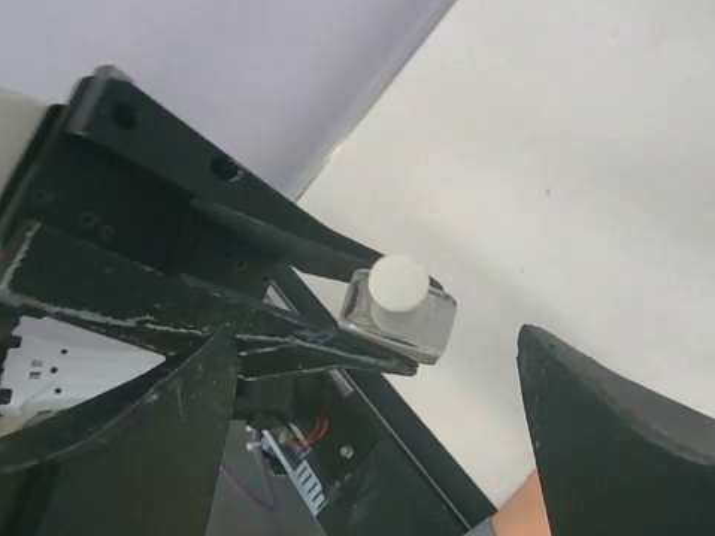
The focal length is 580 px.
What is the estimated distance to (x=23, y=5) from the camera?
58.5 centimetres

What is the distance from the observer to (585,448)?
0.10 metres

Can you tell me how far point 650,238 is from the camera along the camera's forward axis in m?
0.54

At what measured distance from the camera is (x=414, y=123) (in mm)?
748

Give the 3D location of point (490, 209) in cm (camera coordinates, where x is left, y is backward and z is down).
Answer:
(-14.9, -64.5, -6.5)

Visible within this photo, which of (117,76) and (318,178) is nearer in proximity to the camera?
(117,76)

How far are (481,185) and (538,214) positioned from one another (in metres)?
0.08

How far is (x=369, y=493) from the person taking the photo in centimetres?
61.6

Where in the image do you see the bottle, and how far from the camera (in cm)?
[399,311], 16.8 cm

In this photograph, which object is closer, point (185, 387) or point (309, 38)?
point (185, 387)

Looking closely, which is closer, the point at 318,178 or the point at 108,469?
the point at 108,469

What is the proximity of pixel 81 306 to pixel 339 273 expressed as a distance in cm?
8.4

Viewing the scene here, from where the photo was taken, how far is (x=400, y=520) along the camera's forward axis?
0.59 meters

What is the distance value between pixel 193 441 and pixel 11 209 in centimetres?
9.4

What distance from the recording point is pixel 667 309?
0.51 meters

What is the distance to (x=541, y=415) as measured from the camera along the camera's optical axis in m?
0.12

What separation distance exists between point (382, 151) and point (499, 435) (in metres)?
0.39

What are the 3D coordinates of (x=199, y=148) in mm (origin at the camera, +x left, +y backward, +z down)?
(49, -181, -37)
